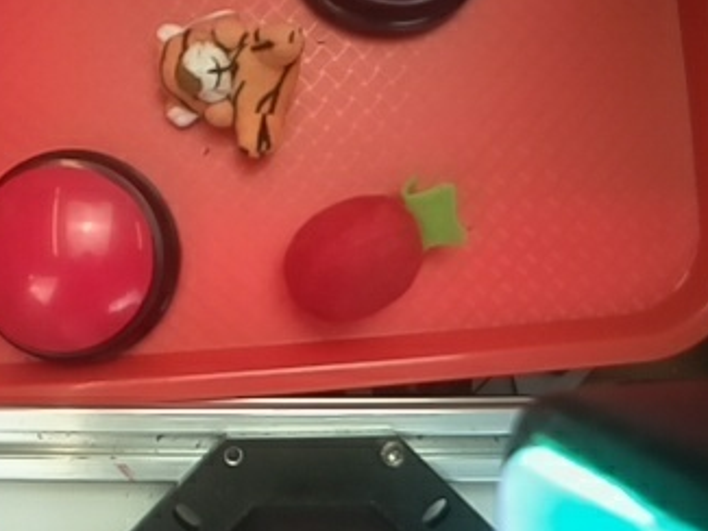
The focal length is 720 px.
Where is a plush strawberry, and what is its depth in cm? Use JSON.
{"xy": [358, 255], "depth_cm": 26.4}
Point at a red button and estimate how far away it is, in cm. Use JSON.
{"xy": [70, 255], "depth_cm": 26.7}
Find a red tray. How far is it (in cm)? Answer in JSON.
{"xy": [676, 42], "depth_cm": 31.0}
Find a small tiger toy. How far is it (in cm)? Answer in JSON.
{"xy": [229, 81], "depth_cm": 27.5}
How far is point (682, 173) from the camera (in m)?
0.308
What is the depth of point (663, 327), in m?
0.295
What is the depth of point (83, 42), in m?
0.303
